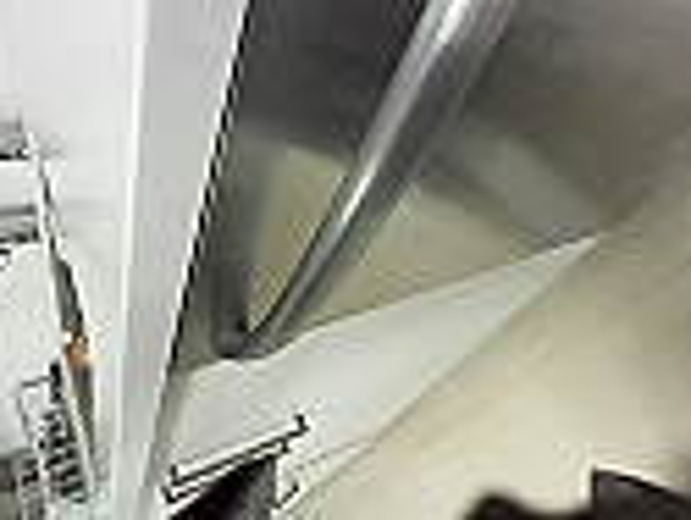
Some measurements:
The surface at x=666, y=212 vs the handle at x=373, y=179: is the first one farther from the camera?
yes
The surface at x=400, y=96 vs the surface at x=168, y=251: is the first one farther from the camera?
no
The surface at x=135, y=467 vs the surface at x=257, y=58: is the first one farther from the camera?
yes
